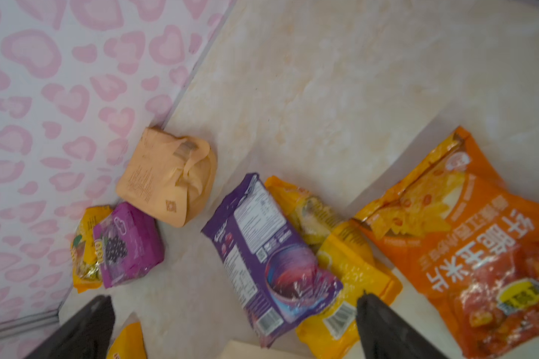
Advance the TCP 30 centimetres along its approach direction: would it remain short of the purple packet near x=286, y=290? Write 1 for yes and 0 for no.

0

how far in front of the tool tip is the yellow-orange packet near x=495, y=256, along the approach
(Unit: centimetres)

Approx. 8.1 centimetres

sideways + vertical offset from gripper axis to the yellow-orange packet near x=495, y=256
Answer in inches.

8.1 inches right, then 2.3 inches down

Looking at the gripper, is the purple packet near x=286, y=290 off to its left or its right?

Right

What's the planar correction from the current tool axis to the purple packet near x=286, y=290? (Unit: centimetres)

5.9 centimetres right, then 14.5 centimetres down

